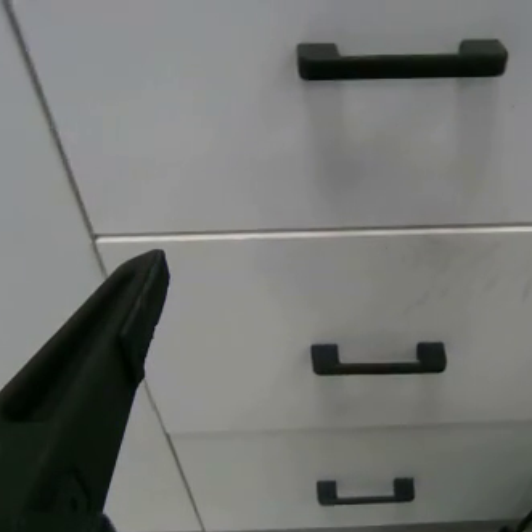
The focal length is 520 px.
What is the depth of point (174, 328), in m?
0.34
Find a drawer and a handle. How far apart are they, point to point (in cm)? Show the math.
Drawer: at (214, 145), depth ≈ 25.4 cm
Handle: at (479, 61), depth ≈ 23.3 cm
Difference in the image plane ≈ 12.8 cm
Depth difference = 25.4 - 23.3 = 2.1 cm
Straight-line distance = √(difference in the image plane² + depth difference²) = √(12.8² + 2.1²) = 13.0 cm
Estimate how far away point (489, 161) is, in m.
0.27
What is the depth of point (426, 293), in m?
0.33
